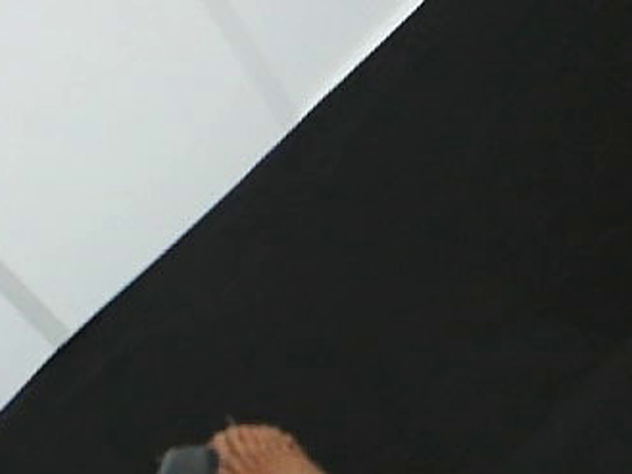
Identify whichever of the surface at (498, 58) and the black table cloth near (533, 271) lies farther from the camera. the surface at (498, 58)
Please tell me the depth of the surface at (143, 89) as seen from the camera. around 110.2 centimeters
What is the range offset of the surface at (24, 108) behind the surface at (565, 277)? around 17.5 centimeters
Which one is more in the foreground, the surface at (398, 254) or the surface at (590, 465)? the surface at (590, 465)
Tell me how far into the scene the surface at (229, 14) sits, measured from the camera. around 114.5 centimeters
